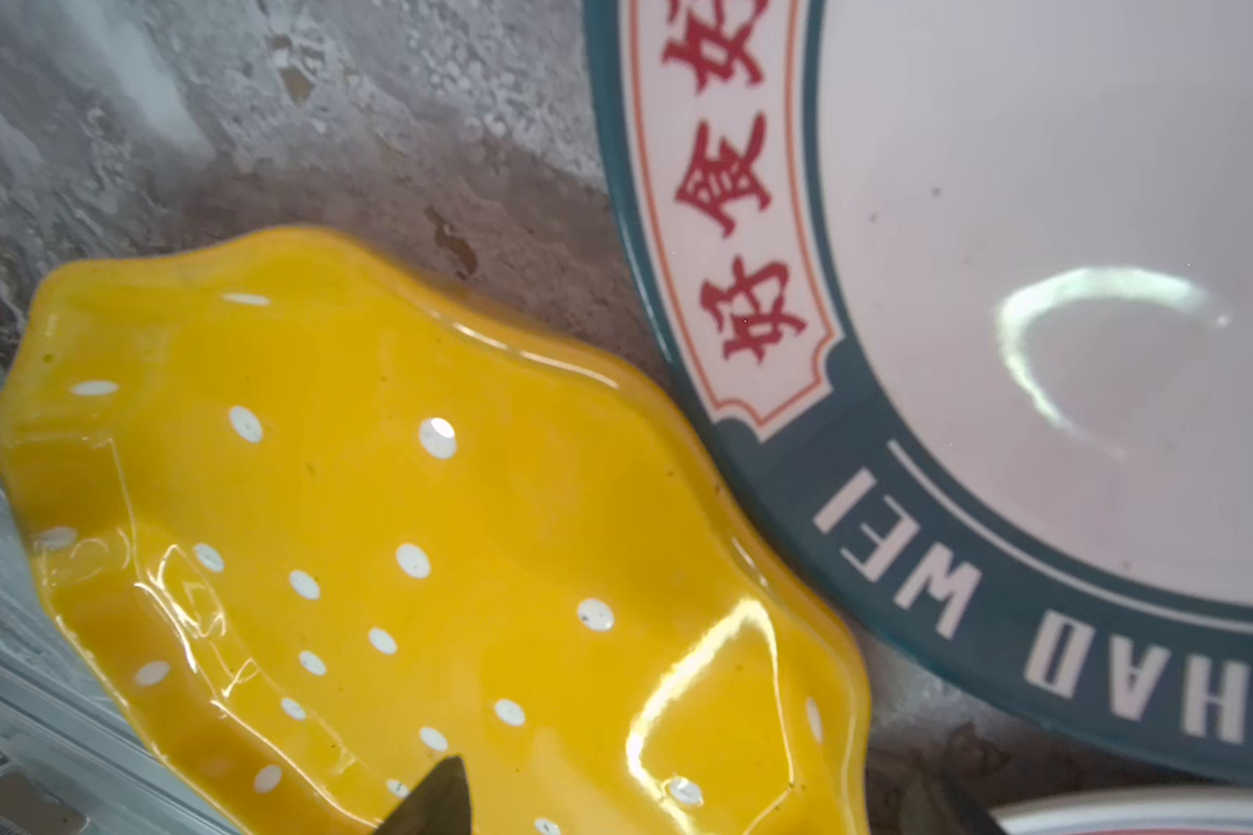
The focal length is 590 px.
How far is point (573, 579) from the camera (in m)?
0.118
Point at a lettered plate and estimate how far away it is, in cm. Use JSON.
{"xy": [1072, 245], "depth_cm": 7.4}
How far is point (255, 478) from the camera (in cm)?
12.8
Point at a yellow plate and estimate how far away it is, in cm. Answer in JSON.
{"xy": [389, 538], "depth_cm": 12.6}
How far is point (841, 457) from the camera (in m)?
0.087
